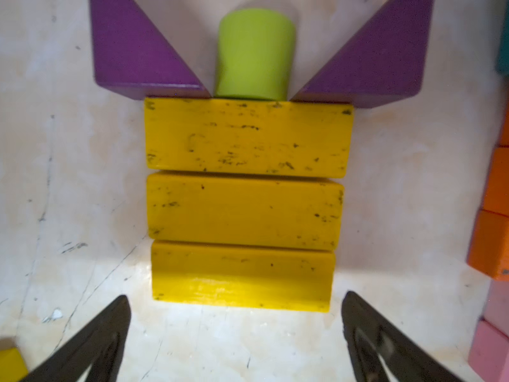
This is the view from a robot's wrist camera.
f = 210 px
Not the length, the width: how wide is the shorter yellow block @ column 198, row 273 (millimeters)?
About 28 millimeters.
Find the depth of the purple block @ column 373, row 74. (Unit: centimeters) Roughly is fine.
About 8 centimeters.
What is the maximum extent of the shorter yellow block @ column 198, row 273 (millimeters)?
About 86 millimeters.
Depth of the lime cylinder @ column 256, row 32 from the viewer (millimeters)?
About 87 millimeters.
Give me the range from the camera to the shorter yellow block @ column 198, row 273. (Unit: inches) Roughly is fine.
About 4 inches.
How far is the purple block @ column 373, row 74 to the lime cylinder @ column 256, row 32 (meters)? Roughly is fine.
About 0.05 meters.
